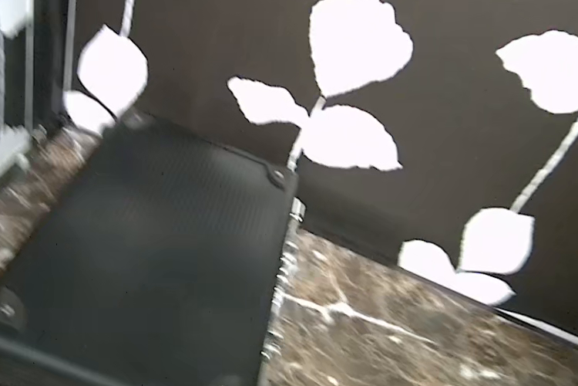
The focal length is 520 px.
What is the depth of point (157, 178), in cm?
49.4
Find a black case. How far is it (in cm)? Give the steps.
Position in the image: (119, 326)
Edges: (31, 236), (268, 325)
Span in pixels = √((268 - 31)² + (325 - 236)²) = 253 px
Actual span ≈ 19.5 cm
Depth = focal length × actual span / span in pixels = 520 × 19.5 / 253 = 40.1 cm
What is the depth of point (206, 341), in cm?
38.6
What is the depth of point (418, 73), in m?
0.505
